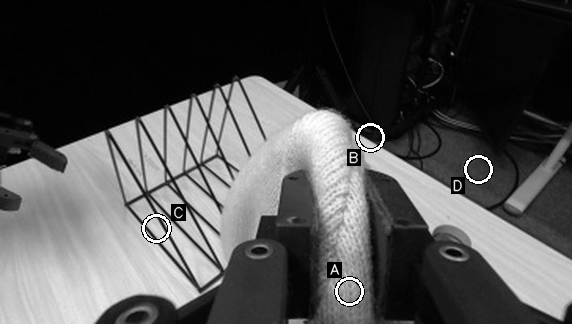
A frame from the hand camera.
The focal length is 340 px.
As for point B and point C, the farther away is point B.
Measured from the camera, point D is 154.8 cm away.
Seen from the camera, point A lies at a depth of 7.8 cm.
